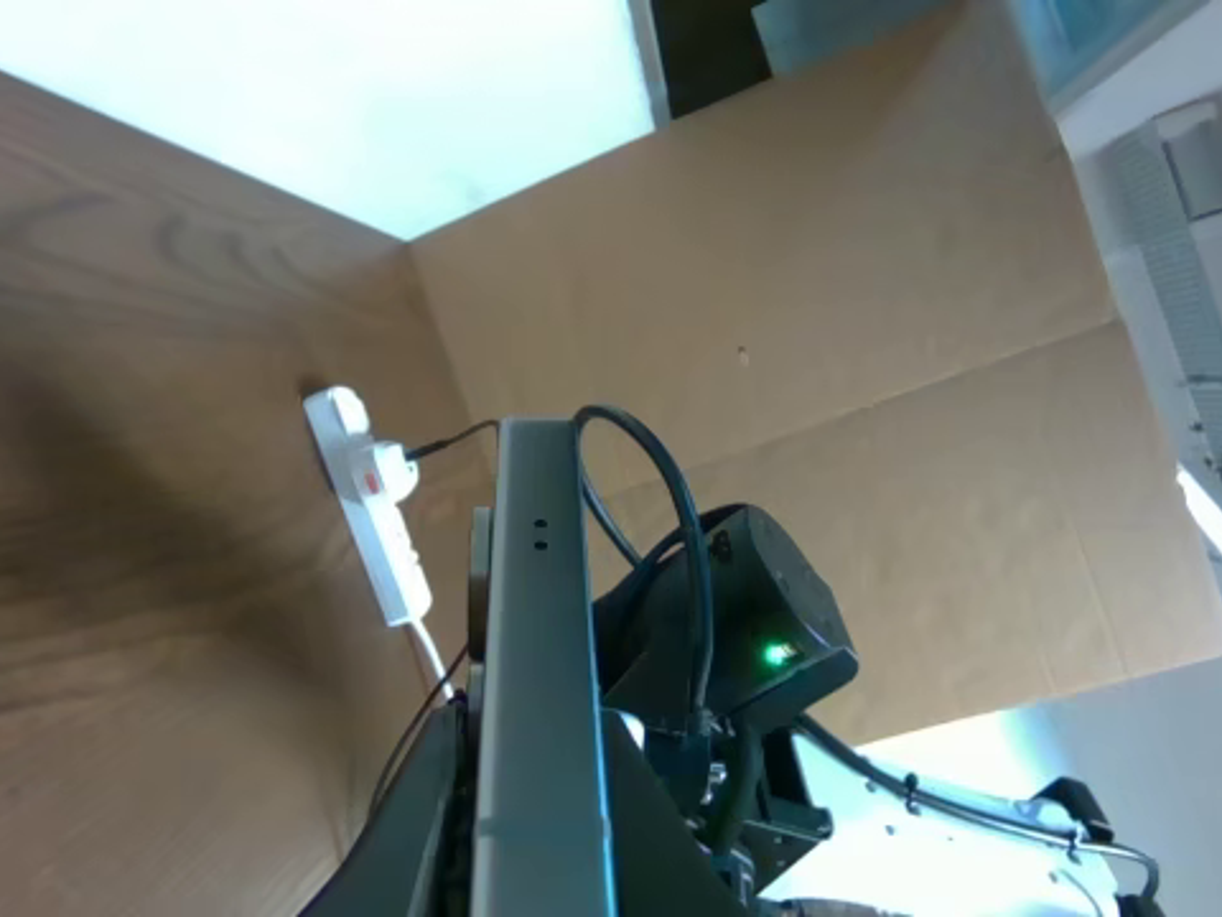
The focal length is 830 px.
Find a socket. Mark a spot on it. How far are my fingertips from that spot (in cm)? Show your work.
Where the fingertips would meet: pixel (545, 752), depth: about 9.5 cm
Socket: pixel (372, 497), depth: about 68.6 cm
Forward = object depth - fingertip depth = 68.6 - 9.5 = 59.1 cm
Right of the fingertips: about -14.9 cm
Down from the fingertips: about -0.2 cm
Total distance = sqrt(forward^2 + right^2 + down^2) = sqrt(59.1^2 + (-14.9)^2 + (-0.2)^2) = 60.9 cm
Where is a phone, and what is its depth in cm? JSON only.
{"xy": [543, 640], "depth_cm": 8.8}
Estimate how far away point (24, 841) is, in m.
0.335
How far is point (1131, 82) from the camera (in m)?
2.523
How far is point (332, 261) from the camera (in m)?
0.848
